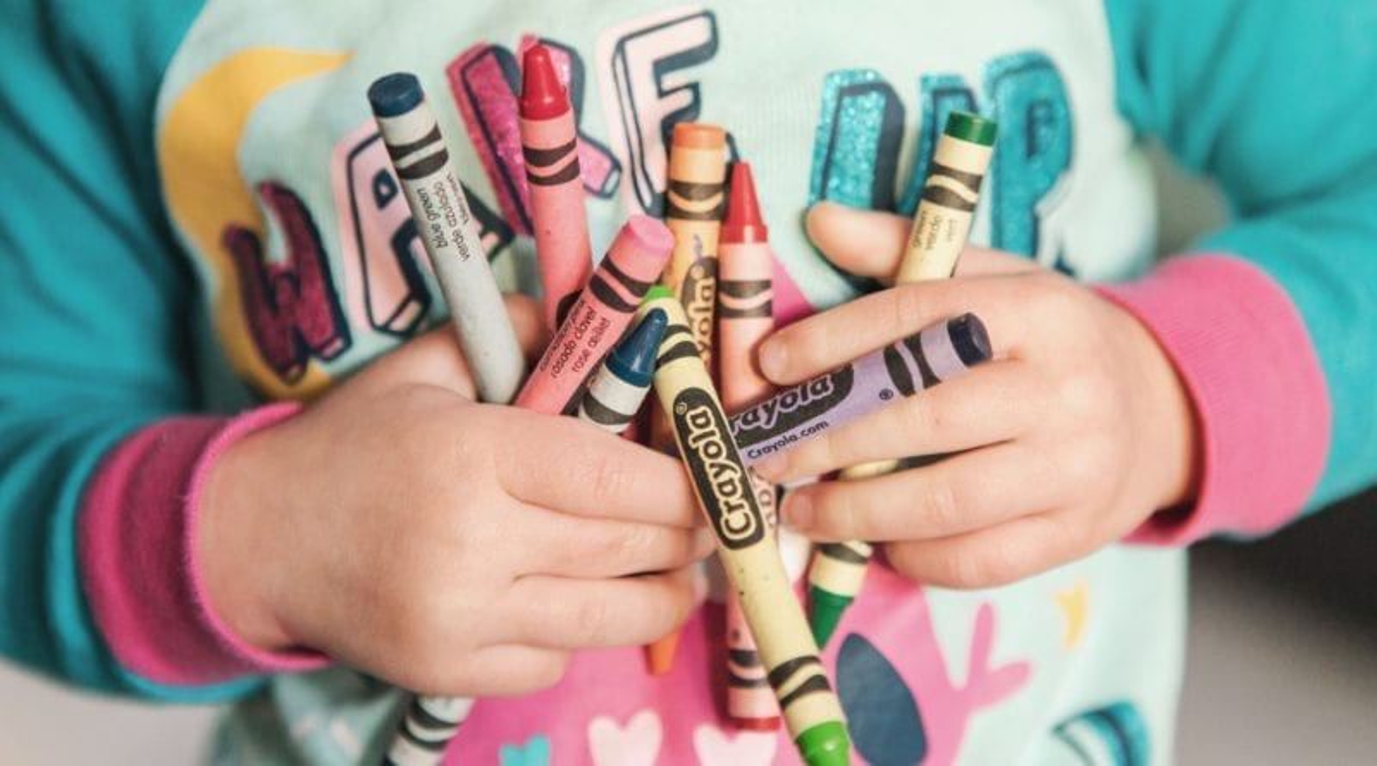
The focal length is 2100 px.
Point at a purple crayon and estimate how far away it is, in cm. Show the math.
Location: (861, 386)
Edges: (737, 441), (985, 331)
Apparent size = sqrt((985 - 737)^2 + (441 - 331)^2) = 271 px
True size: about 4.4 cm
Depth = focal length * true size / apparent size = 2100 * 4.4 / 271 = 34.1 cm
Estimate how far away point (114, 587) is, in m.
0.40
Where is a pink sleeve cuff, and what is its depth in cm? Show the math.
Location: (1236, 393)
Edges: (1209, 255), (1264, 531)
Apparent size = sqrt((1264 - 1209)^2 + (531 - 255)^2) = 281 px
True size: about 5.4 cm
Depth = focal length * true size / apparent size = 2100 * 5.4 / 281 = 40.4 cm
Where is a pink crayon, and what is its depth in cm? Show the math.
Location: (742, 395)
Edges: (742, 162), (747, 725)
Apparent size = sqrt((747 - 742)^2 + (725 - 162)^2) = 563 px
True size: about 9.7 cm
Depth = focal length * true size / apparent size = 2100 * 9.7 / 563 = 36.2 cm
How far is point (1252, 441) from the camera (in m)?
0.40
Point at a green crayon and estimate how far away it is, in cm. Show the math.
Location: (747, 548)
Edges: (654, 303), (833, 765)
Apparent size = sqrt((833 - 654)^2 + (765 - 303)^2) = 495 px
True size: about 7.9 cm
Depth = focal length * true size / apparent size = 2100 * 7.9 / 495 = 33.5 cm
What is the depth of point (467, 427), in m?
0.35
